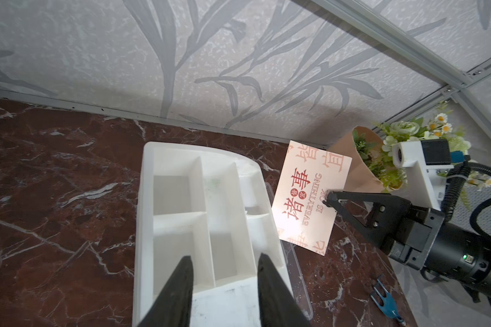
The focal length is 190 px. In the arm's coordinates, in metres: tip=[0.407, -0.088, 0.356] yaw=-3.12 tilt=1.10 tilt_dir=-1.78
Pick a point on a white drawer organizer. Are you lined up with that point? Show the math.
White drawer organizer: pixel (204, 216)
Going straight down, the gripper lands at: (150, 282)
Offset right in the image ≈ 0.016 m
Offset up in the image ≈ 0.048 m
Image right, in the arm's axes = (cos(yaw), sin(yaw)) = (cos(-3.12), sin(-3.12)) = (-1.000, -0.022)
Image up, in the arm's axes = (-sin(yaw), cos(yaw)) = (0.022, -1.000)
Move = offset right × image right + offset up × image up = 0.016 × (-1.000, -0.022) + 0.048 × (0.022, -1.000) = (-0.015, -0.048) m
New position = tip + move = (0.407, -0.088) + (-0.015, -0.048) = (0.392, -0.136) m
Distance to move = √((-0.015)² + (-0.048)²) = 0.050 m
Lined up (within 0.02 m)? 0.050 ≥ 0.02, so no
